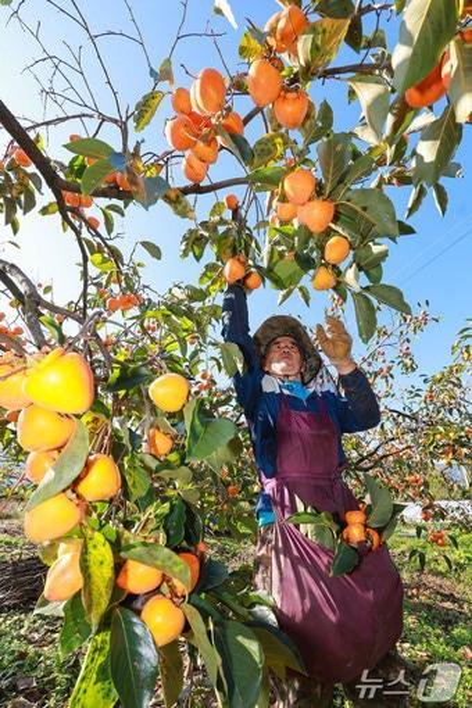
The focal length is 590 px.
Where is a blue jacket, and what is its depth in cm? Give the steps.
Position in the image: (270, 393)
Endpoints: (222, 335), (344, 457)
Size in pixels = √((344 − 222)² + (457 − 335)²) = 173 px
Real size ≈ 64.0 cm
Depth = focal length × real size / size in pixels = 590 × 64.0 / 173 = 218.3 cm
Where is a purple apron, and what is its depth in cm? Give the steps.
Position in the image: (304, 564)
Endpoints: (285, 394), (351, 678)
Size in pixels = √((351 − 285)² + (678 − 394)²) = 292 px
Real size ≈ 90.3 cm
Depth = focal length × real size / size in pixels = 590 × 90.3 / 292 = 182.5 cm
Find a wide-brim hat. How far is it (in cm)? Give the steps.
Position in the image: (293, 332)
Endpoints: (263, 322), (319, 365)
Size in pixels = √((319 − 263)² + (365 − 322)²) = 71 px
Real size ≈ 30.0 cm
Depth = focal length × real size / size in pixels = 590 × 30.0 / 71 = 249.3 cm
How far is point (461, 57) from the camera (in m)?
1.064
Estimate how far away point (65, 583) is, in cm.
113.3
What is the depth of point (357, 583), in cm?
181.5
